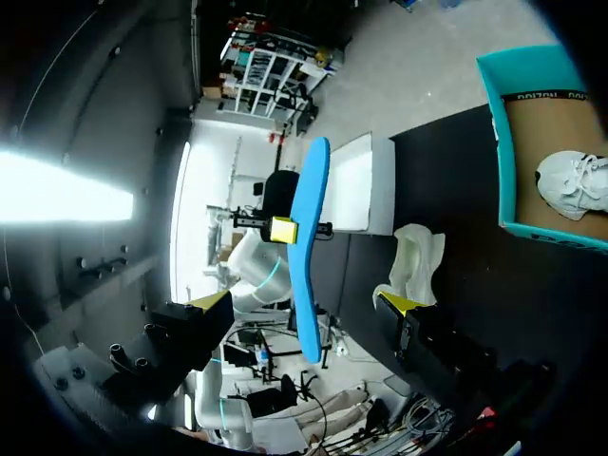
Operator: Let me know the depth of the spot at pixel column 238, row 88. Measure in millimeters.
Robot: Roughly 3344 mm.
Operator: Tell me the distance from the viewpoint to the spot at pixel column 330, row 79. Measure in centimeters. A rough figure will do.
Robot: Roughly 283 cm.
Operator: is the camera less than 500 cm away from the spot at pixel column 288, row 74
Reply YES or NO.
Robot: YES
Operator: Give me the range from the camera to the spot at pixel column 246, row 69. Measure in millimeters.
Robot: It's about 2657 mm away.
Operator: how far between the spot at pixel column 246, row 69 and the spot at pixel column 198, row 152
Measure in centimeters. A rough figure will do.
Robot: About 246 cm, straight-line.
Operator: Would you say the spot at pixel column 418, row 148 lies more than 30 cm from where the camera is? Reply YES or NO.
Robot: YES
